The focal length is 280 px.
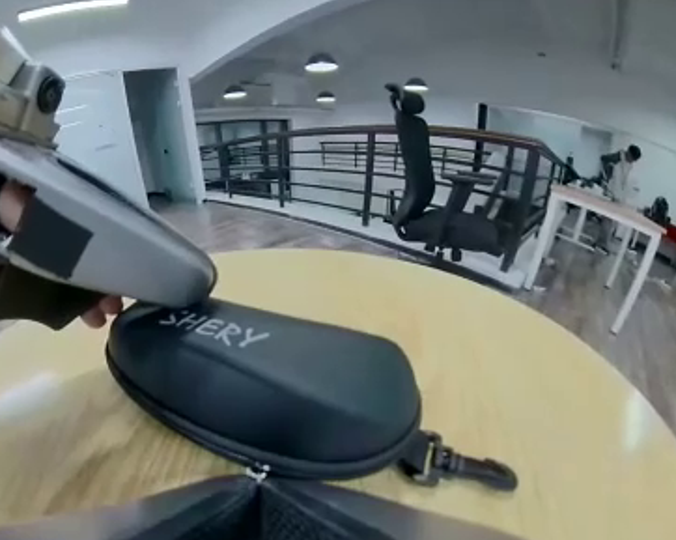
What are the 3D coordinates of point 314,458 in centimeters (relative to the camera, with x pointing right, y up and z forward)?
(-0.5, -6.4, 8.3)

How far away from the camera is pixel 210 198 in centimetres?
442.0

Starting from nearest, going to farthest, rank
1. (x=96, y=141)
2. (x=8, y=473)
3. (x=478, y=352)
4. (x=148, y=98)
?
(x=8, y=473), (x=478, y=352), (x=96, y=141), (x=148, y=98)

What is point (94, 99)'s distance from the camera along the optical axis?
283.9cm

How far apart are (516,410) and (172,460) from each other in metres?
0.189

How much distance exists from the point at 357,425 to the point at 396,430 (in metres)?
0.020

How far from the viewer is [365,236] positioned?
263.2 centimetres

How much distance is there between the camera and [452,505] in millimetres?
105

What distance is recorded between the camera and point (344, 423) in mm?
86

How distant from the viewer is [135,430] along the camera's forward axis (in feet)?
0.335

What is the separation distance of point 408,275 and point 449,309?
62 mm

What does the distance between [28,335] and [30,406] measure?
0.373 ft

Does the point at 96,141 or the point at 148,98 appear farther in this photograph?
the point at 148,98

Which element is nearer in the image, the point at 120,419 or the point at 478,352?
the point at 120,419

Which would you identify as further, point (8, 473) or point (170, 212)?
point (170, 212)

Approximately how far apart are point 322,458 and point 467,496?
0.073 meters

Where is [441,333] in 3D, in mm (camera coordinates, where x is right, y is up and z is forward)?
(78, -44, 209)

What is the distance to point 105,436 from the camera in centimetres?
9.5

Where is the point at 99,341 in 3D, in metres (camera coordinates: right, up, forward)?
(-0.183, -0.048, 0.163)

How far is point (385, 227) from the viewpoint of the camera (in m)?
2.803

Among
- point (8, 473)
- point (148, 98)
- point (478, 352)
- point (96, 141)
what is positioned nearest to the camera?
point (8, 473)

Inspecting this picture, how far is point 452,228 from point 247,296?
1460 millimetres

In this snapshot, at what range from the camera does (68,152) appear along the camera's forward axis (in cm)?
274.3
